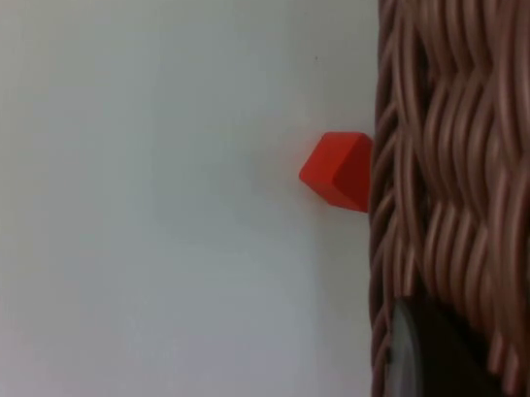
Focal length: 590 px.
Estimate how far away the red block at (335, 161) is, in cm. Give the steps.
True size ≈ 3.9 cm
Edges: (333, 205), (337, 132)
Size in the image = sqrt((337 - 333)^2 + (205 - 132)^2) = 73 px
Depth = focal length * true size / size in the image = 590 * 3.9 / 73 = 31.5 cm
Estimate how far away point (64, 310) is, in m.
0.270
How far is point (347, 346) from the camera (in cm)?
33.4
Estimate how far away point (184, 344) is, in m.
0.294
